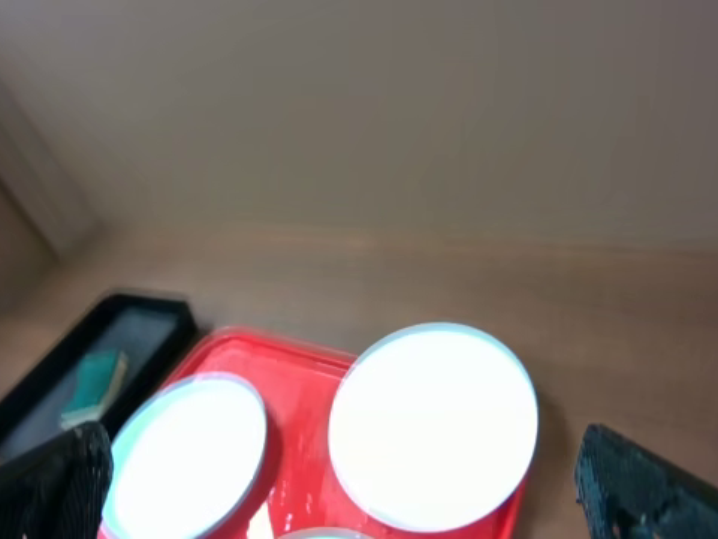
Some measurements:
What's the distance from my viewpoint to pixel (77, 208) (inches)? 38.4 in
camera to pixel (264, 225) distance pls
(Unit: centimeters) 80.3 cm
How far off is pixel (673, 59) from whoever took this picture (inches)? 16.5 in
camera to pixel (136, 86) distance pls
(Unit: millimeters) 699 mm
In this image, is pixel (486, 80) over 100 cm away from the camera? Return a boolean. false
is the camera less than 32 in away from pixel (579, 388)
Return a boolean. true
